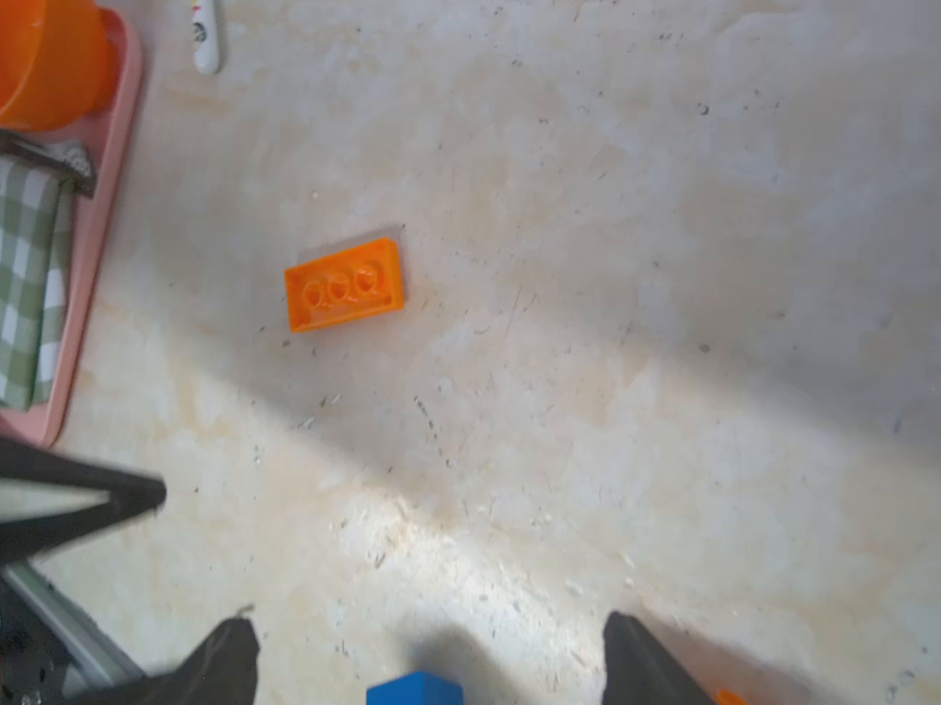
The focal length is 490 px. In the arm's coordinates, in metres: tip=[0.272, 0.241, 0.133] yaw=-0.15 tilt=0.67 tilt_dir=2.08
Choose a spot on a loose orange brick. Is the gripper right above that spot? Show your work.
Loose orange brick: pixel (342, 292)
Going straight down, the gripper lands at: (561, 497)
Error right in the image ≈ -0.106 m
Error up in the image ≈ 0.085 m
Image right, in the arm's axes = (cos(yaw), sin(yaw)) = (cos(-0.15), sin(-0.15)) = (0.989, -0.149)
Image up, in the arm's axes = (-sin(yaw), cos(yaw)) = (0.149, 0.989)
Move = error right · image right + error up · image up = -0.106 · (0.989, -0.149) + 0.085 · (0.149, 0.989) = (-0.092, 0.100) m
New position = tip + move = (0.272, 0.241) + (-0.092, 0.100) = (0.180, 0.341) m
Distance to move = √((-0.092)² + 0.100²) = 0.136 m
Lined up (within 0.02 m)? 0.136 ≥ 0.02, so no
